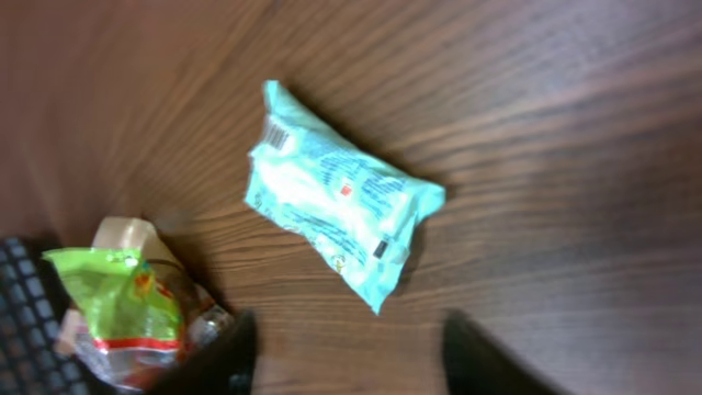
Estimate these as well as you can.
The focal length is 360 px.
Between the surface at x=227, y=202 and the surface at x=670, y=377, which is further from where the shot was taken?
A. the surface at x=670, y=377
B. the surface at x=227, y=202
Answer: B
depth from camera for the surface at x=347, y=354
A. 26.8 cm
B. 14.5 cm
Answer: A
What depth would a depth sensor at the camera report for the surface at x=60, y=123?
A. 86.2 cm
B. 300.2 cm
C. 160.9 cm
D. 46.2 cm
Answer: D
